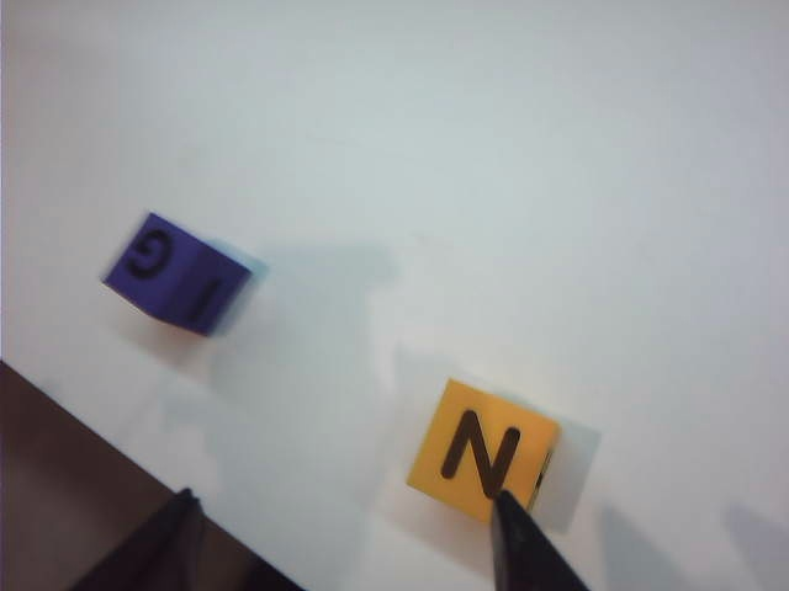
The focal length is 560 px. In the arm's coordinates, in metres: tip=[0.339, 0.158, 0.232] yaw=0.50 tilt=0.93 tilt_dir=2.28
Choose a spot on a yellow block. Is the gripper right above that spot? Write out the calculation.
Yellow block: pixel (483, 451)
Where the gripper would land: (480, 507)
Offset right in the picture ~ 0.002 m
Offset up in the picture ~ 0.023 m
Picture right, in the arm's axes = (cos(yaw), sin(yaw)) = (cos(0.50), sin(0.50)) = (0.878, 0.479)
Picture up, in the arm's axes = (-sin(yaw), cos(yaw)) = (-0.479, 0.878)
Move = offset right * picture right + offset up * picture up = 0.002 * (0.878, 0.479) + 0.023 * (-0.479, 0.878) = (-0.009, 0.021) m
Goal = tip + move = (0.339, 0.158) + (-0.009, 0.021) = (0.330, 0.179) m
Distance to move = sqrt((-0.009)**2 + 0.021**2) = 0.023 m
Lined up (within 0.02 m)? 0.023 >= 0.02, so no
